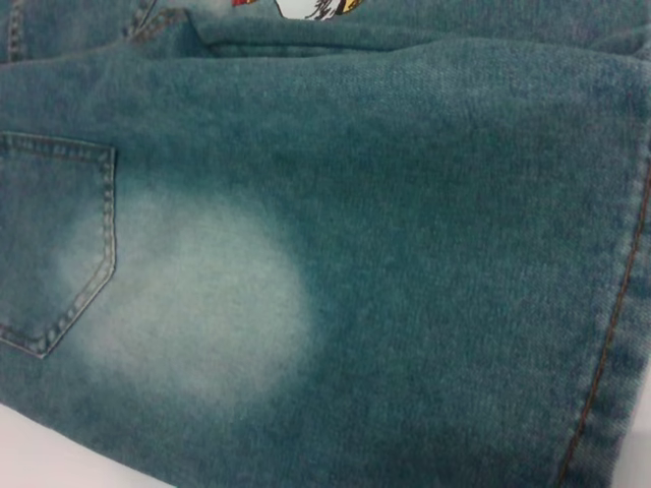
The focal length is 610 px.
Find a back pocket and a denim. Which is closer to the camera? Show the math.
Back pocket: pixel (57, 193), depth ≈ 34.1 cm
Denim: pixel (338, 249), depth ≈ 25.0 cm
Depths: 25.0 < 34.1
Closer: denim
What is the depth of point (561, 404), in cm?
20.1
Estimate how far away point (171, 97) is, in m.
0.278
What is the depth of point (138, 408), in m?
0.285
